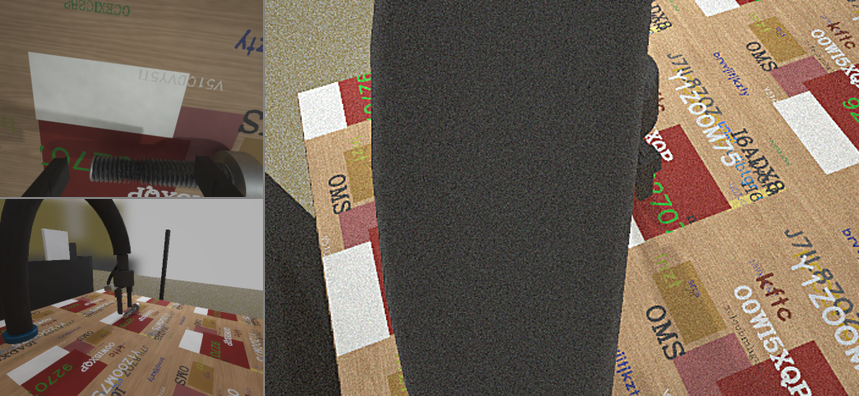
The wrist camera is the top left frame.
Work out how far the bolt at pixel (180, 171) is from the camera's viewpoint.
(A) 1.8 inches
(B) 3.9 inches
(B) 3.9 inches
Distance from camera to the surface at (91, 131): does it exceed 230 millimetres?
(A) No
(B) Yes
(A) No
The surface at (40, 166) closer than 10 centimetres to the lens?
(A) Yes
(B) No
(B) No
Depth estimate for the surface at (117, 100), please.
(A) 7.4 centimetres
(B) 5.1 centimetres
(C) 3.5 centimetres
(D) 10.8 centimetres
(D) 10.8 centimetres
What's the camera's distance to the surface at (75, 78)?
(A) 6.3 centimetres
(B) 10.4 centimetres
(B) 10.4 centimetres
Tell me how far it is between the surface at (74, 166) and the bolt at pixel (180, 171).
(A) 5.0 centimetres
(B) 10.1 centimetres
(B) 10.1 centimetres
